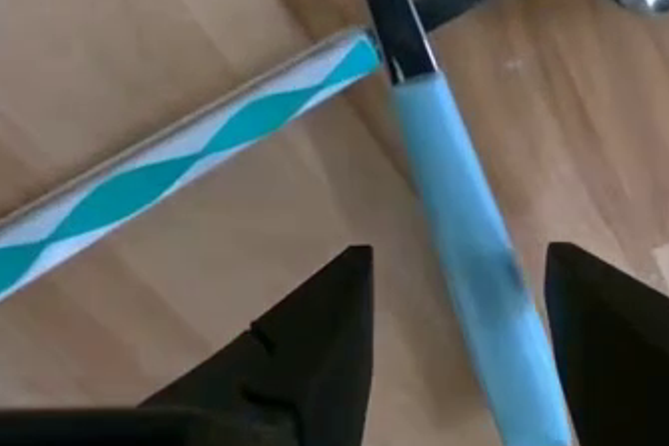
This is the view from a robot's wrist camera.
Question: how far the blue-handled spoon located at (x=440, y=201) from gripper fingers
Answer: 0.013m

